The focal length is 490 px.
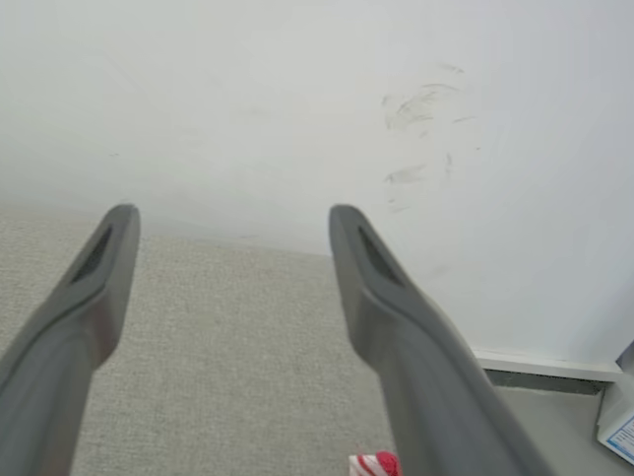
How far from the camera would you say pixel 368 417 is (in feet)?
1.128

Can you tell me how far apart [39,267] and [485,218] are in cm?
57.2

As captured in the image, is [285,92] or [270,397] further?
[285,92]

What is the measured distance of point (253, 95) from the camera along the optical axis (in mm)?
547

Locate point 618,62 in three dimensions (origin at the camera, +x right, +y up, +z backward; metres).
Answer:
(0.345, 0.204, -0.600)

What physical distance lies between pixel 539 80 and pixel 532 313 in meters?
0.390

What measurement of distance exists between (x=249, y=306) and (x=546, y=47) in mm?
453

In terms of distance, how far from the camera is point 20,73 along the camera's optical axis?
1.571ft

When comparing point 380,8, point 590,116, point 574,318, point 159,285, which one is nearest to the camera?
point 159,285

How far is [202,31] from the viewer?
49.4 centimetres

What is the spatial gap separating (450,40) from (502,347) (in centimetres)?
53.4

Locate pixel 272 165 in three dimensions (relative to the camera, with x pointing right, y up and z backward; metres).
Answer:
(-0.057, 0.092, -0.605)

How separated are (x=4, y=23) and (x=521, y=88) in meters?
0.591

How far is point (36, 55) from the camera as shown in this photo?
1.548 feet

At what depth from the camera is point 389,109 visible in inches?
23.15

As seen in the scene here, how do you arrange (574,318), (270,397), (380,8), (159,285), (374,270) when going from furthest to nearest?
(574,318) → (380,8) → (159,285) → (270,397) → (374,270)

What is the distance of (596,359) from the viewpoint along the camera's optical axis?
0.931 meters

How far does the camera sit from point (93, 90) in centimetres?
50.6

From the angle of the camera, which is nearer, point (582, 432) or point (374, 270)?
point (374, 270)

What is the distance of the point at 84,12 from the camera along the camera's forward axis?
0.457 m

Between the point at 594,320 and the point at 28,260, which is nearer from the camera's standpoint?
the point at 28,260

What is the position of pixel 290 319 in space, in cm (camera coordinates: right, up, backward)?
(-2.2, -6.4, -39.2)

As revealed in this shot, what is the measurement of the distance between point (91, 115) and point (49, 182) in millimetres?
111
